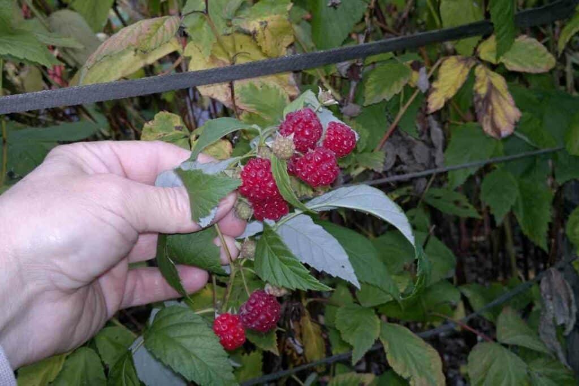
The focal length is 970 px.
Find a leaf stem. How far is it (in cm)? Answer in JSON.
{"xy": [403, 111], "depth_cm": 73.2}
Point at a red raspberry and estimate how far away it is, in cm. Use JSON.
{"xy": [302, 128], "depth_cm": 52.2}
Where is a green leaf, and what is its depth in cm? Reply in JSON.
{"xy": [316, 247], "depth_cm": 54.6}
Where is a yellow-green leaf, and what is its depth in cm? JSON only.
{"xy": [131, 50], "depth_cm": 65.2}
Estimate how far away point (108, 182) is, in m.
0.559
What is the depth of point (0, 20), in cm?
61.3
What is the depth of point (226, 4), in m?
0.616
